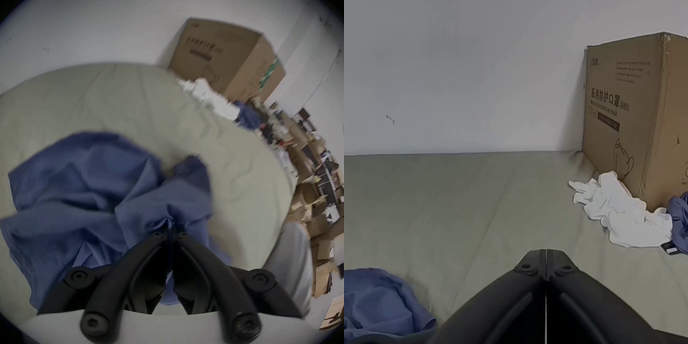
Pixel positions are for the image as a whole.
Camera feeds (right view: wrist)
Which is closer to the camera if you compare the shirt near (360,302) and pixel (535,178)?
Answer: The shirt near (360,302).
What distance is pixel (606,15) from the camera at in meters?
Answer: About 0.947 metres.
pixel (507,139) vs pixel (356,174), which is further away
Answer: Pixel (507,139).
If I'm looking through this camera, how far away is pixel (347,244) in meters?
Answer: About 0.526 metres.
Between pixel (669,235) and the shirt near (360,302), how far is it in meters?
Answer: About 0.653 metres.
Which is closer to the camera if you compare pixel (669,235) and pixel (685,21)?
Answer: Pixel (669,235).
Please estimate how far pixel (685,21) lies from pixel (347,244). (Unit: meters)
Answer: About 1.649 metres.
